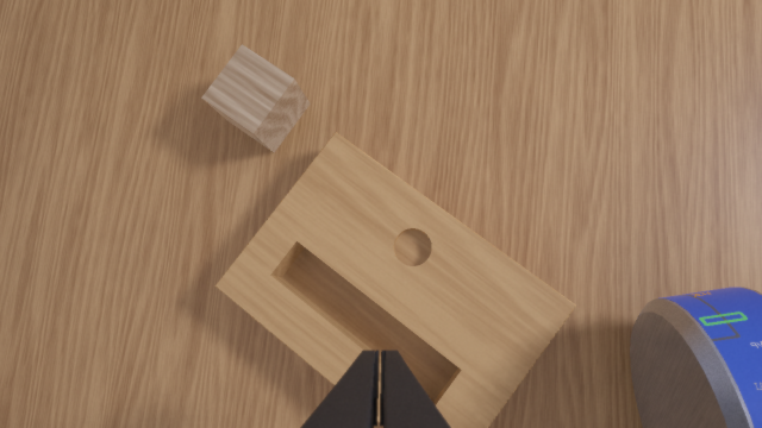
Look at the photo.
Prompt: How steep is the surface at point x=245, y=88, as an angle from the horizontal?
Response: 0°

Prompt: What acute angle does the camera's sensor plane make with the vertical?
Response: 78°

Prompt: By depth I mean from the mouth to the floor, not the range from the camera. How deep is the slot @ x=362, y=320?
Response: 1.7 cm

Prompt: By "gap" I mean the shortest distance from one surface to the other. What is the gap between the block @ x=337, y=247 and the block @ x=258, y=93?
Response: 2.6 cm

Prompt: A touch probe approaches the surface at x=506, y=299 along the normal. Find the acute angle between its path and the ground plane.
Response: 90°

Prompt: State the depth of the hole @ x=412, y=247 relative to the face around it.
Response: 0.5 cm

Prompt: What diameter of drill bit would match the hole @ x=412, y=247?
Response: 1.6 cm

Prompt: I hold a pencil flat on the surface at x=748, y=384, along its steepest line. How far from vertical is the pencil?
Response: 66°

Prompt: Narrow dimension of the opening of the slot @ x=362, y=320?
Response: 1.8 cm

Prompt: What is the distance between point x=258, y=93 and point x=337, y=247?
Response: 7.6 cm

